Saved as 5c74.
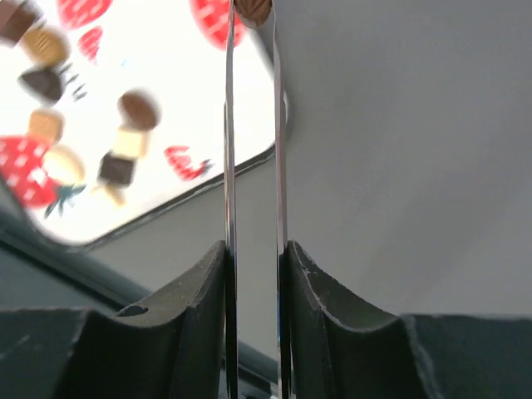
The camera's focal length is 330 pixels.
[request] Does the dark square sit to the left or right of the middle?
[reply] Left
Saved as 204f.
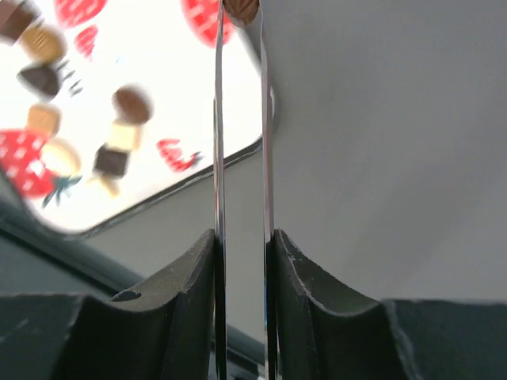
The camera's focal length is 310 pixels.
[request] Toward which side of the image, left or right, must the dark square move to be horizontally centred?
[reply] Right
